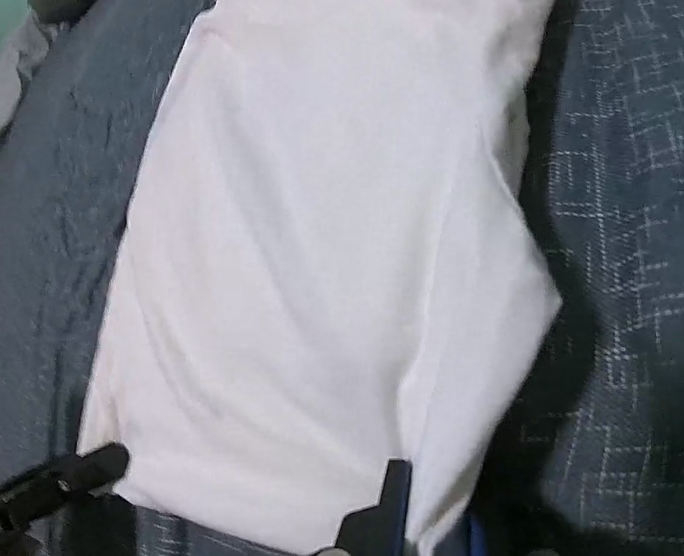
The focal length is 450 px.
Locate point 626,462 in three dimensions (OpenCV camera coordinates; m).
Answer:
(0.068, 0.043, 0.087)

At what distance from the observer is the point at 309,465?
14.1 cm

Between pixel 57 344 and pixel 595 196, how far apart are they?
0.382 metres

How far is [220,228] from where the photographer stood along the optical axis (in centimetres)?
18.6

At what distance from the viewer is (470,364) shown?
106 millimetres

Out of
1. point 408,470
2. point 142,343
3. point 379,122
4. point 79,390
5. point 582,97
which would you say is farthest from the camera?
point 79,390

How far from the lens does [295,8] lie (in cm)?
20.8

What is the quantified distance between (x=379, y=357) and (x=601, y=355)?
0.206 ft

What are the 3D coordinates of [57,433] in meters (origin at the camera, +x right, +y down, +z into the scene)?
(-0.233, 0.106, 0.294)

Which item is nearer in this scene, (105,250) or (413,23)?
(413,23)

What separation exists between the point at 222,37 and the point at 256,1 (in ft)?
0.095

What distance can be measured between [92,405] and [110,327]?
4.6cm

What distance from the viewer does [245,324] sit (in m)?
0.167

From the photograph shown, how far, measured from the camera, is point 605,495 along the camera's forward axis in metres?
0.087

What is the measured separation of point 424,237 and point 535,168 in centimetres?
4.3

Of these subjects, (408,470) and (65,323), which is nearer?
(408,470)

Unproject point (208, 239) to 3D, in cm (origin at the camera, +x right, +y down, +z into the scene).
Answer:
(-5.8, -1.8, 19.0)

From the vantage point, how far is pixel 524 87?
0.431 feet

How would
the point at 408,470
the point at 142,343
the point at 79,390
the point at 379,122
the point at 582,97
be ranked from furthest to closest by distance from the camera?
the point at 79,390
the point at 142,343
the point at 379,122
the point at 582,97
the point at 408,470

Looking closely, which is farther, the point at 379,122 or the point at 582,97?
the point at 379,122

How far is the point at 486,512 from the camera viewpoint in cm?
8.6

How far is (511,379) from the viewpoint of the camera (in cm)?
10.1

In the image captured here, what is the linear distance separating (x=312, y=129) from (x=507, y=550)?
0.156 meters
